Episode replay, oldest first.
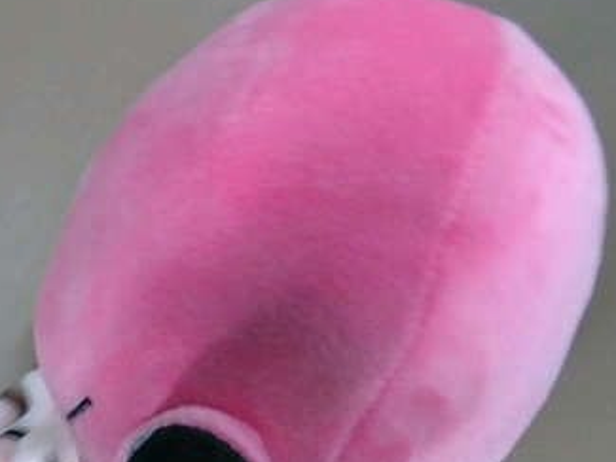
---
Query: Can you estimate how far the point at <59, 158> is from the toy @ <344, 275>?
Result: Roughly 399mm.
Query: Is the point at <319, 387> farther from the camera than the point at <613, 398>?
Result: No.
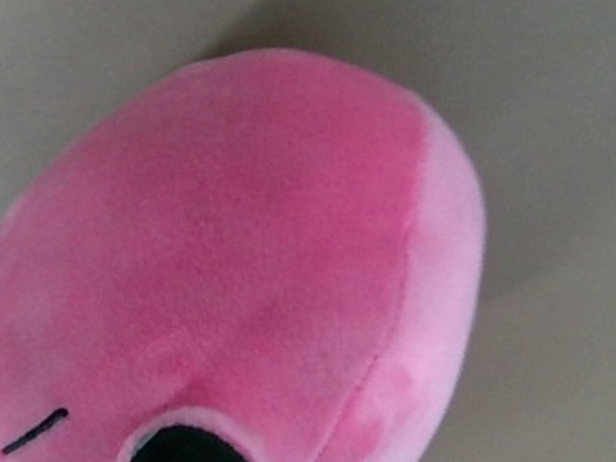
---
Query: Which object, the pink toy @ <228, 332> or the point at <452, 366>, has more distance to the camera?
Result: The point at <452, 366>.
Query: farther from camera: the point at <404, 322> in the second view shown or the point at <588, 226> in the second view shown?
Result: The point at <588, 226> in the second view shown.
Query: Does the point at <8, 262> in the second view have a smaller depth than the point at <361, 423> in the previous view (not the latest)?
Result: No.
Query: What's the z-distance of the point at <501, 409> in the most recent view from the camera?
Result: Roughly 352mm.
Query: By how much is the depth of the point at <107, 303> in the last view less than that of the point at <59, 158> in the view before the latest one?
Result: 348mm.
